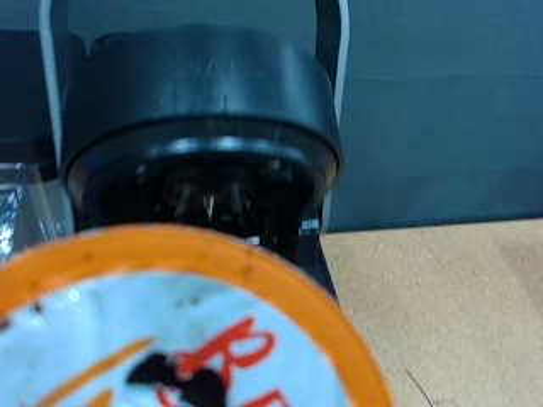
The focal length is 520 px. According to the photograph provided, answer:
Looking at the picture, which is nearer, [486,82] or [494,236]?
[486,82]

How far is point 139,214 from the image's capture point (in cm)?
20.8

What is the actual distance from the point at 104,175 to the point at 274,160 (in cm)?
5.6

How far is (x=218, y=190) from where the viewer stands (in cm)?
19.7

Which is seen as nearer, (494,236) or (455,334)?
(455,334)

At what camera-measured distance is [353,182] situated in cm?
64.6

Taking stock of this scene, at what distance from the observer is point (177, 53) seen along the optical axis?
0.162 meters

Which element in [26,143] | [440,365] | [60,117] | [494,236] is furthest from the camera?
[494,236]

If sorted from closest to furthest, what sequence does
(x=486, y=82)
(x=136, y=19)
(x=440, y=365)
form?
(x=136, y=19), (x=440, y=365), (x=486, y=82)

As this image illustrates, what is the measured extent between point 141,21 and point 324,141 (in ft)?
1.152

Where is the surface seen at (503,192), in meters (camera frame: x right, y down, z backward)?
(0.308, -0.015, -0.722)

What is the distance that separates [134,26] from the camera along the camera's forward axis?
0.471 meters

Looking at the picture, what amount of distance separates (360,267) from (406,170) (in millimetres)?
138

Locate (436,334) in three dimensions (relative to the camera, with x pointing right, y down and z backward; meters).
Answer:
(0.169, 0.142, -0.563)

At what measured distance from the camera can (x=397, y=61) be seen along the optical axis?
57.0 centimetres

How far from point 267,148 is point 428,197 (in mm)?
562

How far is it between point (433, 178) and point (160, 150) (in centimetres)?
56.6

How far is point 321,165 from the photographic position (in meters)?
0.186

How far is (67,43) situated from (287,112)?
0.345 feet

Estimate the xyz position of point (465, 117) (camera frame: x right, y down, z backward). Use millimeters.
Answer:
(226, -104, -635)

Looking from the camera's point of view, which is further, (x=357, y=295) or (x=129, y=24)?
(x=357, y=295)

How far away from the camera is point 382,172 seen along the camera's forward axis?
0.647 m

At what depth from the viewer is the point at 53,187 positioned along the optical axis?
276 millimetres
